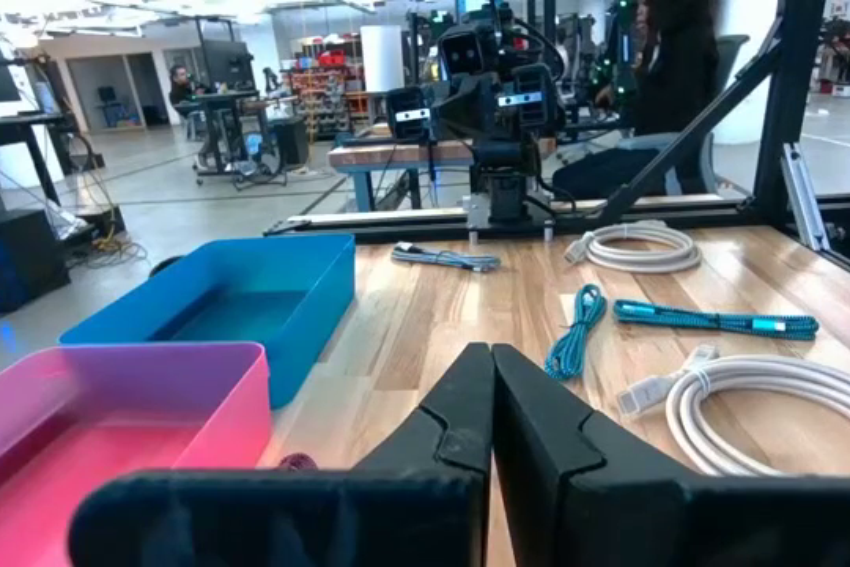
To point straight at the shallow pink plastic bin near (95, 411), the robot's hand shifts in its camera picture down.
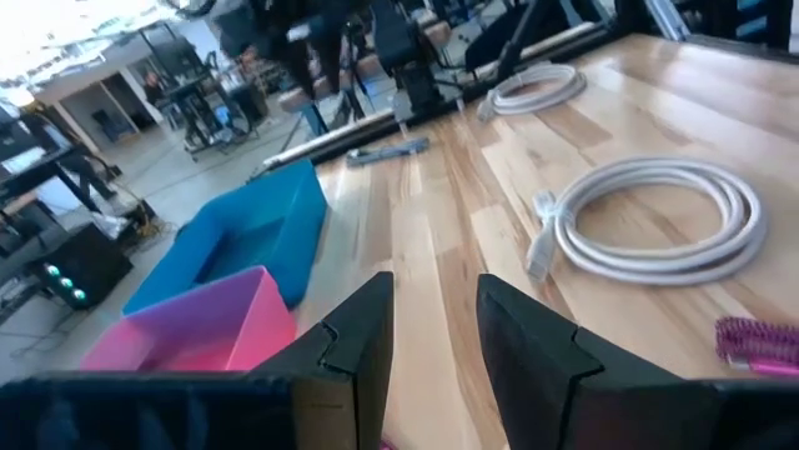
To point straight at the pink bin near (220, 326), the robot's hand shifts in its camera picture down.
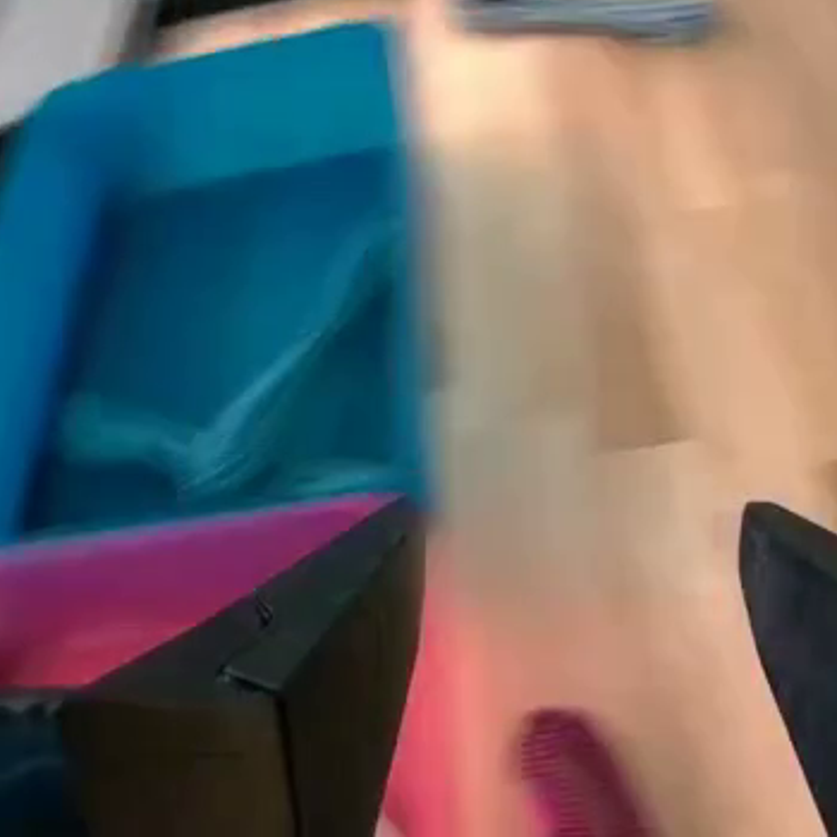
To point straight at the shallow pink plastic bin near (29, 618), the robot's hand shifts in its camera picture down.
